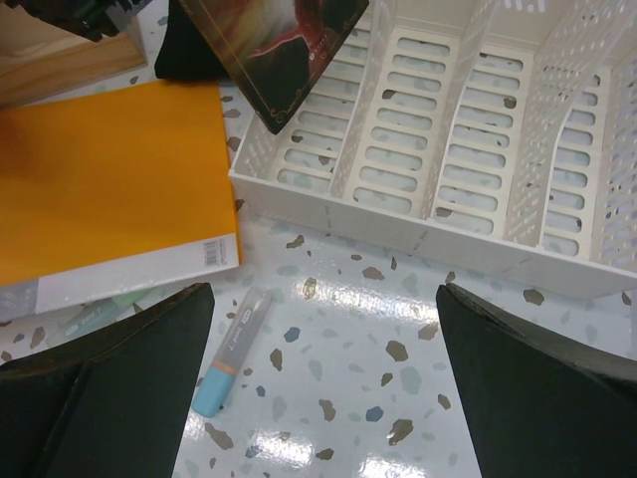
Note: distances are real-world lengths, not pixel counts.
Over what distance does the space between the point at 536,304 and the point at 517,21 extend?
284mm

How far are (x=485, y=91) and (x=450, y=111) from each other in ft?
0.204

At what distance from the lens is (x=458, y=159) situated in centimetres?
39.7

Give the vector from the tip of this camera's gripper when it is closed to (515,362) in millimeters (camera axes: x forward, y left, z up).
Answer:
(-61, -44, -9)

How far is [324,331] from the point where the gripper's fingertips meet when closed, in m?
0.221

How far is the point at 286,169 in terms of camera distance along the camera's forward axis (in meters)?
0.405

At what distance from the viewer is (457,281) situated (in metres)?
0.368

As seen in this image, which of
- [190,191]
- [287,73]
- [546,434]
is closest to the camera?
[546,434]

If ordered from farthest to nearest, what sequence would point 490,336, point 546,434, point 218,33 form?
point 218,33, point 490,336, point 546,434

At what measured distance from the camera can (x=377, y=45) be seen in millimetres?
406

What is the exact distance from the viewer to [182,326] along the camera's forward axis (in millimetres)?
119

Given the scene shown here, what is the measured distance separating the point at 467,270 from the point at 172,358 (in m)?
0.313

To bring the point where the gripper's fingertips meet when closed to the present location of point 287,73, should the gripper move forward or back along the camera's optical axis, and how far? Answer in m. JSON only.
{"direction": "forward", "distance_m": 0.139}

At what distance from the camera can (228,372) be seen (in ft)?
1.120

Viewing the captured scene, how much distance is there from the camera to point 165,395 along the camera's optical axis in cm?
10.7

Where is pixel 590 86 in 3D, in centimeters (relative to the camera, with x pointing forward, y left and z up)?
(41.3, -28.3, 17.0)

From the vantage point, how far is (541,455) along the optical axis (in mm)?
78

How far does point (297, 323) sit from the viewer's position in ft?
1.197

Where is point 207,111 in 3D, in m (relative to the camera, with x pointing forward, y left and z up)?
(0.427, 0.130, 0.147)

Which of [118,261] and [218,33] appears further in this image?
[118,261]

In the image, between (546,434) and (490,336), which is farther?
(490,336)

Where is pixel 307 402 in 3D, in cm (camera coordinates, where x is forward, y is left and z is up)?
(34.6, 1.7, -14.0)

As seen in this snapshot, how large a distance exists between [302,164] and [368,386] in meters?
0.226

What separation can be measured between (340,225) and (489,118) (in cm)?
20.6

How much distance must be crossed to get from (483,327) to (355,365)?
262 mm

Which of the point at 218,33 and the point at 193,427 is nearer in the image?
the point at 218,33

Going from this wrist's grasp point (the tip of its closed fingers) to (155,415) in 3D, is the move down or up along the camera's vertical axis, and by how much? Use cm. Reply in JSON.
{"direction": "down", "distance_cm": 2.7}
